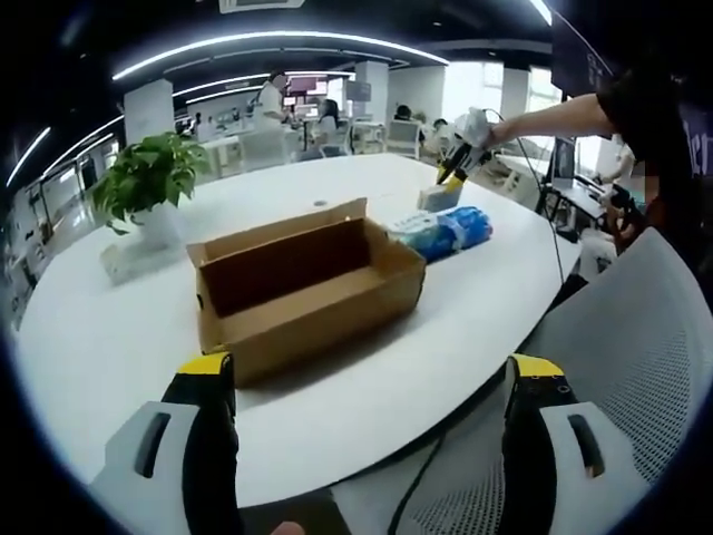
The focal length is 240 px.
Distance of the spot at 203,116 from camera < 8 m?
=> yep
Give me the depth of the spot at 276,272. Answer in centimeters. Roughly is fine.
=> I'd estimate 35 cm.
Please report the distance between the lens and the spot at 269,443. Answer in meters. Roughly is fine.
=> The spot at 269,443 sits about 0.18 m away.
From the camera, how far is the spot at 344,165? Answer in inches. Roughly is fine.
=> That's 41 in.
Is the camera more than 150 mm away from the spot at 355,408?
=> yep
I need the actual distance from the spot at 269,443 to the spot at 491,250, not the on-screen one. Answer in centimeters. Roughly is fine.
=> About 56 cm apart.
